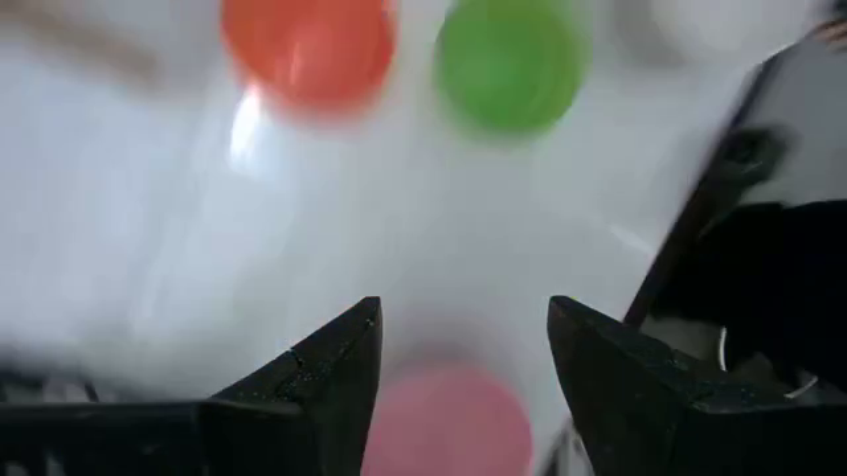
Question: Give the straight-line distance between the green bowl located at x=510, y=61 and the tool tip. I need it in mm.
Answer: 298

